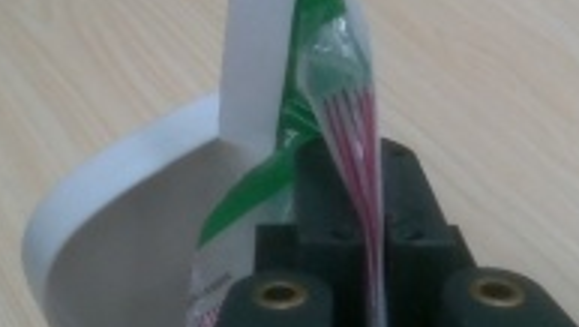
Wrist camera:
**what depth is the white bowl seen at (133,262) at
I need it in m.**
Around 0.134 m

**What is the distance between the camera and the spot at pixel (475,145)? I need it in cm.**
Around 34.5 cm

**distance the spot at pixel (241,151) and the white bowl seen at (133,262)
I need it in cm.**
Around 4.0 cm

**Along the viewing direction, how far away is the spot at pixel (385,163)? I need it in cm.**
Around 9.8 cm

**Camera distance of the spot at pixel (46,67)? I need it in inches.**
Around 15.0 in

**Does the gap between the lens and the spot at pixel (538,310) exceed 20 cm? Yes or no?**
No

